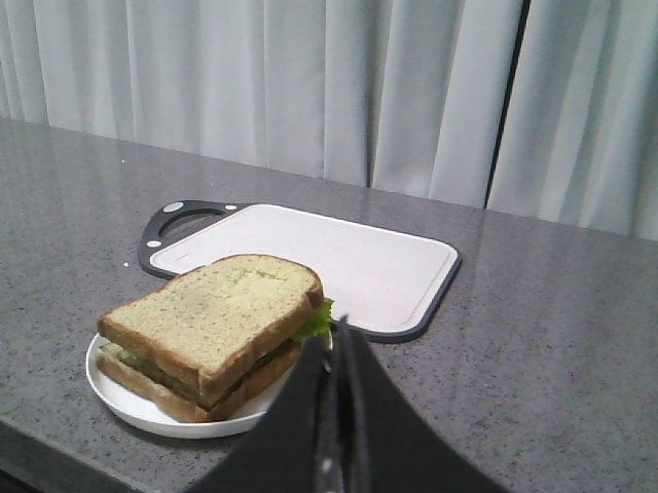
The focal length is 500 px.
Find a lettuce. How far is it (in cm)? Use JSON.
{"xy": [319, 324], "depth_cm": 39.5}
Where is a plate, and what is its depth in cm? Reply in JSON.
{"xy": [136, 410], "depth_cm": 34.8}
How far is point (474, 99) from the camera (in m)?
0.742
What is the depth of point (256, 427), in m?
0.077
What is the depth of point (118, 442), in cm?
32.6
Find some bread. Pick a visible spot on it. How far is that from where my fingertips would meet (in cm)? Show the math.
Where the fingertips would meet: pixel (339, 373), depth ≈ 11.7 cm
Bread: pixel (204, 328), depth ≈ 34.1 cm
Forward = object depth - fingertip depth = 34.1 - 11.7 = 22.4 cm
Right of the fingertips ≈ -8.5 cm
Down from the fingertips ≈ 3.1 cm
Distance = sqrt(forward^2 + right^2 + down^2) = sqrt(22.4^2 + (-8.5)^2 + 3.1^2) = 24.2 cm
